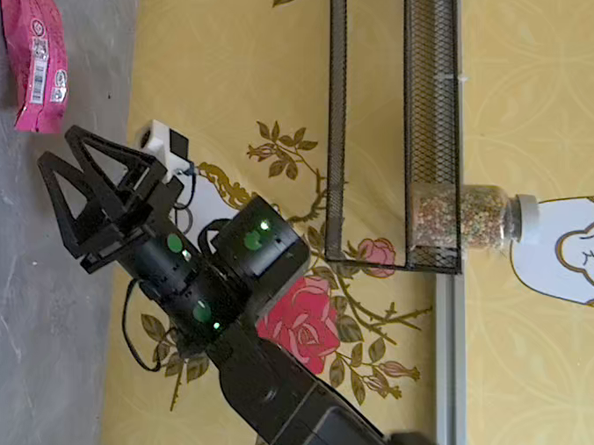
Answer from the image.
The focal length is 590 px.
<question>the depth at the spot at pixel (x=173, y=53) in inches?</question>
<answer>33.4 in</answer>
<question>If I drew a straight line from the spot at pixel (x=483, y=414) to the spot at pixel (x=553, y=6), how long would it be in inches?</question>
<answer>18.4 in</answer>
<question>What distance separates the spot at pixel (x=495, y=284) from the camera in inches?</question>
<answer>32.5 in</answer>
<question>Tell me the distance between the spot at pixel (x=173, y=53) and the spot at pixel (x=494, y=303). Measure in inches.</question>
<answer>19.7 in</answer>
<question>need distance the spot at pixel (x=495, y=369) to the spot at pixel (x=303, y=354)
Measure in inches.</question>
<answer>8.2 in</answer>
